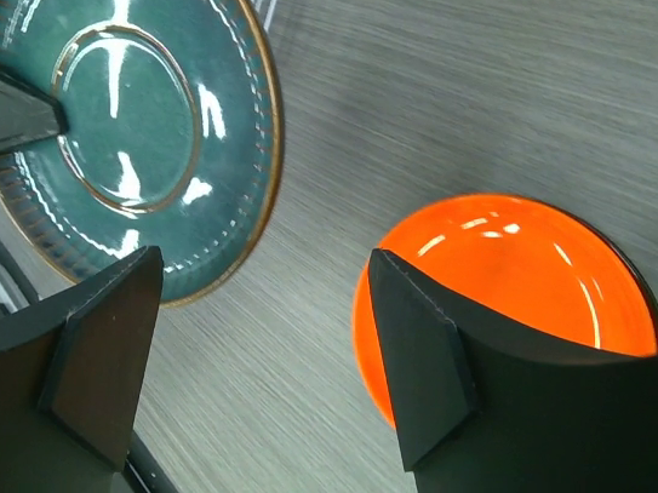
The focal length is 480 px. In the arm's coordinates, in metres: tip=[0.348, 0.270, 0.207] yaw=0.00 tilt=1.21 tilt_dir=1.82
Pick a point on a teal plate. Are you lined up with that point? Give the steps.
Teal plate: pixel (109, 9)
Going straight down, the gripper lands at: (432, 294)
Offset right in the image ≈ -0.040 m
Offset up in the image ≈ 0.085 m
Image right, in the arm's axes = (cos(yaw), sin(yaw)) = (cos(0.00), sin(0.00)) = (1.000, 0.000)
Image up, in the arm's axes = (-sin(yaw), cos(yaw)) = (0.000, 1.000)
Move = offset right × image right + offset up × image up = -0.040 × (1.000, 0.000) + 0.085 × (0.000, 1.000) = (-0.040, 0.085) m
New position = tip + move = (0.348, 0.270) + (-0.040, 0.085) = (0.308, 0.355) m
Distance to move = √((-0.040)² + 0.085²) = 0.094 m
Lined up (within 0.02 m)? 0.094 ≥ 0.02, so no
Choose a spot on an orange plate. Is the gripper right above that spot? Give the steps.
Orange plate: pixel (514, 253)
Going straight down, the gripper lands at: (432, 294)
Offset right in the image ≈ 0.052 m
Offset up in the image ≈ 0.019 m
Image right, in the arm's axes = (cos(yaw), sin(yaw)) = (cos(0.00), sin(0.00)) = (1.000, 0.000)
Image up, in the arm's axes = (-sin(yaw), cos(yaw)) = (0.000, 1.000)
Move = offset right × image right + offset up × image up = 0.052 × (1.000, 0.000) + 0.019 × (0.000, 1.000) = (0.052, 0.019) m
New position = tip + move = (0.348, 0.270) + (0.052, 0.019) = (0.400, 0.289) m
Distance to move = √(0.052² + 0.019²) = 0.055 m
Lined up (within 0.02 m)? 0.055 ≥ 0.02, so no
